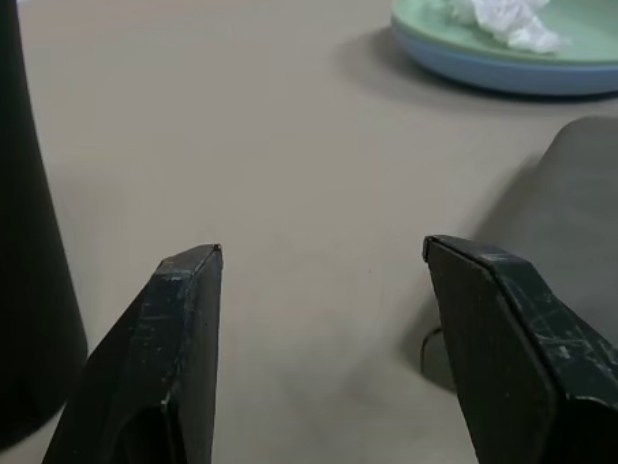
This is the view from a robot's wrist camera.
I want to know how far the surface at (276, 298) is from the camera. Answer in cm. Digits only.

19.1

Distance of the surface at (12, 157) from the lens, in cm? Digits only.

12.0

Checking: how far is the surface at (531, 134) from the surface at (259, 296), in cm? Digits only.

18.3

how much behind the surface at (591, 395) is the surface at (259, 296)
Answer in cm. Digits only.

12.6

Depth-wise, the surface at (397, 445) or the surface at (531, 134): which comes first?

surface at (397, 445)

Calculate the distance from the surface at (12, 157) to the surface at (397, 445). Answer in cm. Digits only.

12.2

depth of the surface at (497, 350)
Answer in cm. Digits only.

7.7

